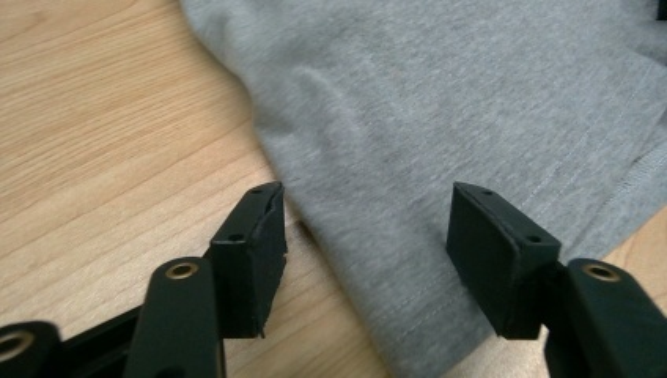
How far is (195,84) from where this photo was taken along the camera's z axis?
139 mm

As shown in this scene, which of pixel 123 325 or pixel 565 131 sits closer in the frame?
pixel 123 325

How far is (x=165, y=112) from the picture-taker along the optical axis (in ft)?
0.430

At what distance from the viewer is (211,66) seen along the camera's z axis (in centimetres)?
14.4

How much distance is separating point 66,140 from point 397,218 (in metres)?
0.119

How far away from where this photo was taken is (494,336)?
0.090m

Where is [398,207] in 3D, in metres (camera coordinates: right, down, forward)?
(0.019, 0.005, 0.102)

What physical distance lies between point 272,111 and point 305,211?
3.7 centimetres

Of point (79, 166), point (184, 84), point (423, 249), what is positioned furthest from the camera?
point (184, 84)

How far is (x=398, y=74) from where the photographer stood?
0.422 feet

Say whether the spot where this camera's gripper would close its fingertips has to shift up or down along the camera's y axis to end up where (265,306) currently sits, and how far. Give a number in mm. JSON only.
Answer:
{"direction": "down", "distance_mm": 18}

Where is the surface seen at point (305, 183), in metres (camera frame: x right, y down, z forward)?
(-0.009, -0.002, 0.113)

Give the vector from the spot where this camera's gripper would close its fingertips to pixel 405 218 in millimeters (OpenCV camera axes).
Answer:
(10, 1, -18)

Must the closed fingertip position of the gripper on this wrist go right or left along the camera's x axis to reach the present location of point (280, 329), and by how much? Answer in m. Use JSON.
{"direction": "left", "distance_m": 0.025}

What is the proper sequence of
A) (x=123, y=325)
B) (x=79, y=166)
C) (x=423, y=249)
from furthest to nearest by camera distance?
(x=79, y=166) > (x=423, y=249) > (x=123, y=325)

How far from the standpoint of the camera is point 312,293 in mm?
103

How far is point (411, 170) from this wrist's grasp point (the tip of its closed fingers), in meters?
0.023

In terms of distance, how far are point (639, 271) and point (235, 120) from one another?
149mm

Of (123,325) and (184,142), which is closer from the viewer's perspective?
(123,325)

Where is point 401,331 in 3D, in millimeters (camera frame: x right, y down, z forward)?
(16, 34, 82)

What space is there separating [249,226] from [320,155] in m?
0.050

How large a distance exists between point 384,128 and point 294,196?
1.61 inches

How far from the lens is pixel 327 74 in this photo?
123mm

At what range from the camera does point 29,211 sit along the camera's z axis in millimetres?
109

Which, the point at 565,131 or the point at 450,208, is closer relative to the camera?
the point at 450,208

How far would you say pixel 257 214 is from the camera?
0.077 metres
